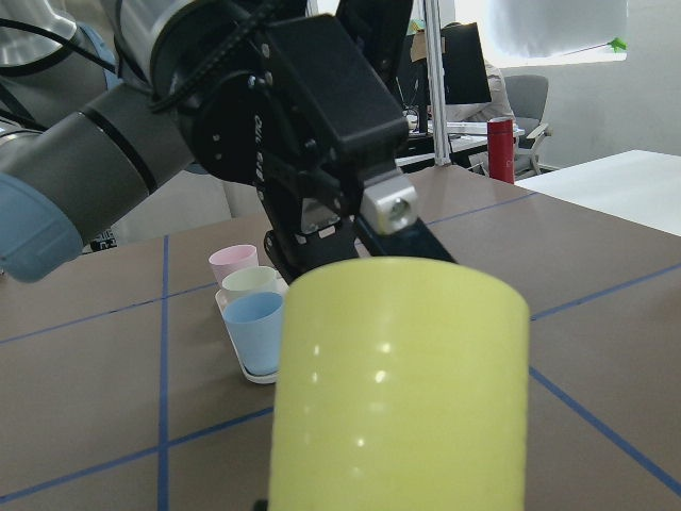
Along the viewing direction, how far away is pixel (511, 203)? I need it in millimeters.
1029mm

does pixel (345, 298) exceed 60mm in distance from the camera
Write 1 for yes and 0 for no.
1

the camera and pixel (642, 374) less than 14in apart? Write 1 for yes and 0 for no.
0

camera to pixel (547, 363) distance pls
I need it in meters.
0.546m

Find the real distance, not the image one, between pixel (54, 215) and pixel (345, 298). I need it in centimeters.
25.0cm

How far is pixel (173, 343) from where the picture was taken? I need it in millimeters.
724mm

